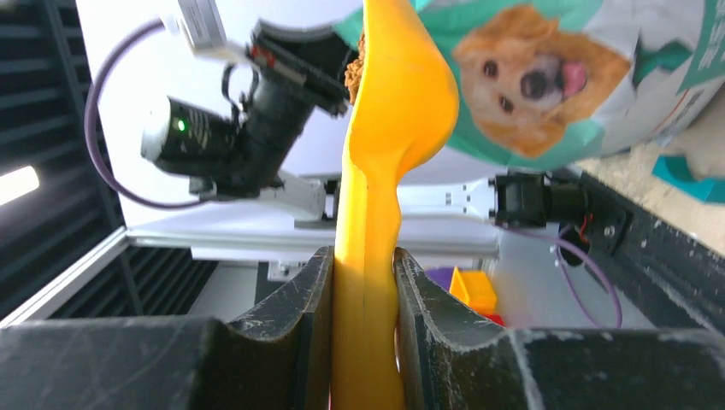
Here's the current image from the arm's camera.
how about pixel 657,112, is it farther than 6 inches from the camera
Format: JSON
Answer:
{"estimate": true}
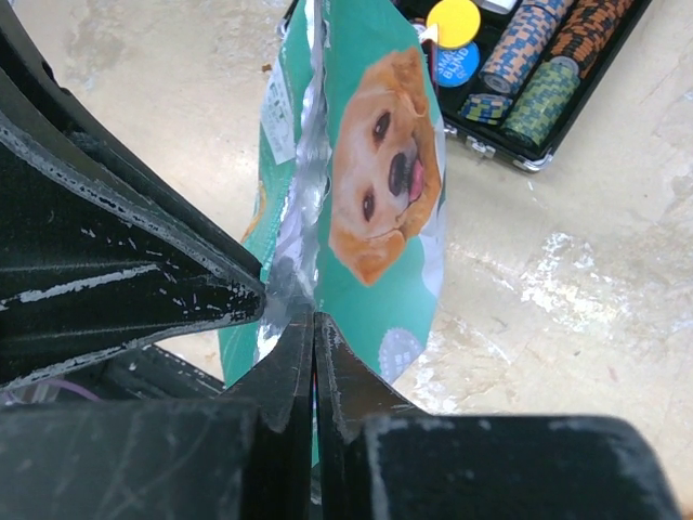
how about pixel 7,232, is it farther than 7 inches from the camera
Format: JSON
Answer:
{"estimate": false}
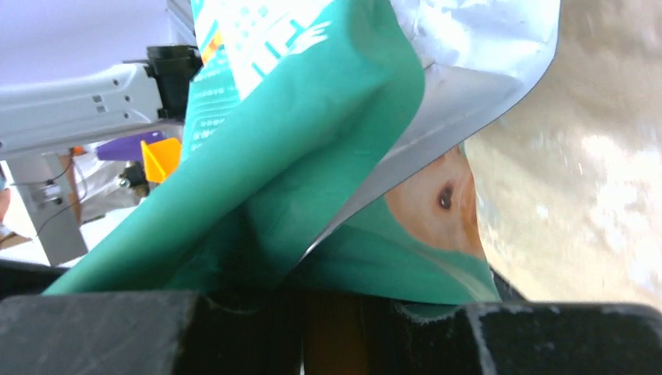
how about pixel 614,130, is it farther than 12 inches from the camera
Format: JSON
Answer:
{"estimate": false}
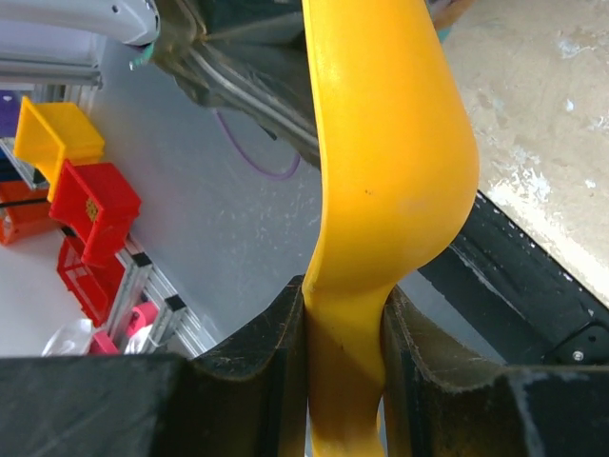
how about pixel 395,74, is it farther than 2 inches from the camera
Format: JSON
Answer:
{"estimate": true}
